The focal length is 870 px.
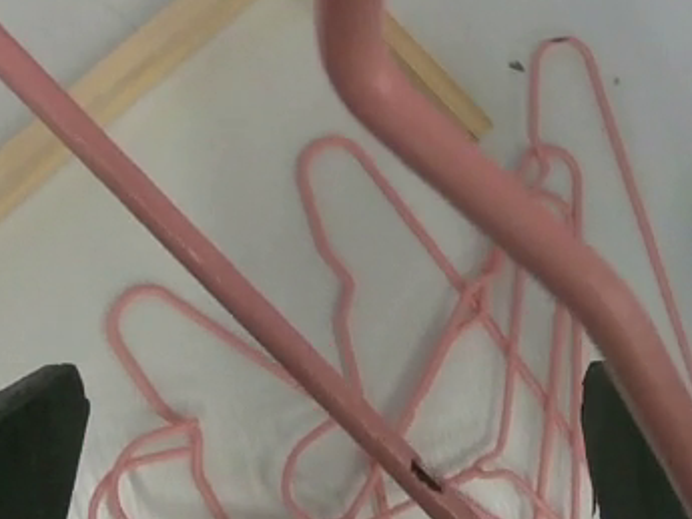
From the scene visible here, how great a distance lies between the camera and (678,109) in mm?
466

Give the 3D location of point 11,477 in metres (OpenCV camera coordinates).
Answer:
(-0.045, 0.029, 0.115)

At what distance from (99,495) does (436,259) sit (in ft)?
0.64

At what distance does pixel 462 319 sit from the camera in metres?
0.43

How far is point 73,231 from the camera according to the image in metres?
0.41

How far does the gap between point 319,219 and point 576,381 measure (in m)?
0.15

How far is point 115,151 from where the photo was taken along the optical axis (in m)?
0.41

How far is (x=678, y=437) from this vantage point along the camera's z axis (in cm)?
9.7

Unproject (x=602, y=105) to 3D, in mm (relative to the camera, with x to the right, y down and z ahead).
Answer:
(135, -81, 458)

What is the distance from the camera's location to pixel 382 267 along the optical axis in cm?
43.2

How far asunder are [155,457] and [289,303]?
0.315 ft

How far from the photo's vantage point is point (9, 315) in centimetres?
40.3

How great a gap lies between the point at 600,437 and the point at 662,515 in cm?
2.7

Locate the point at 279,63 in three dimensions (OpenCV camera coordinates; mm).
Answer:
(-33, -99, 438)

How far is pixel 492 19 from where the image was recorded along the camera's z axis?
1.502 ft

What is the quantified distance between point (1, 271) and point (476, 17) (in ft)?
0.89

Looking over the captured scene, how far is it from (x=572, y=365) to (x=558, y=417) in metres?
0.03

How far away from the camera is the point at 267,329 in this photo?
41.5cm
